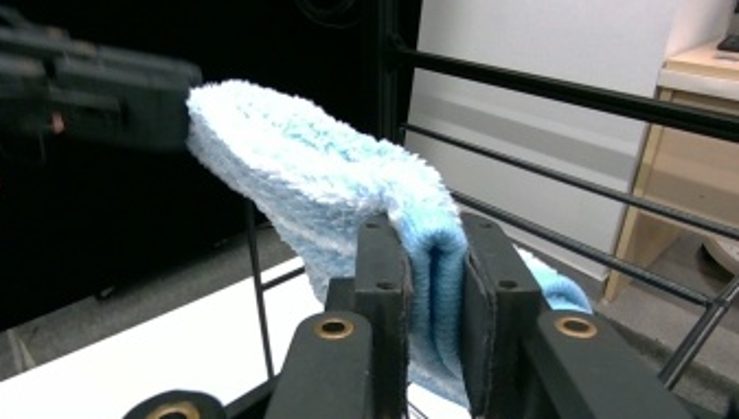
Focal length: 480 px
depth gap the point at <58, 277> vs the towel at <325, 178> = 1.22 meters
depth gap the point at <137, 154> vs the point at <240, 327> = 0.86 meters
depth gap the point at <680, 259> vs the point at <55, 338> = 0.32 meters
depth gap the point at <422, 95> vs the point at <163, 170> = 0.36 meters
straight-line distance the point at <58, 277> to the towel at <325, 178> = 1.51 meters
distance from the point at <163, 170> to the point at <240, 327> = 1.07 meters
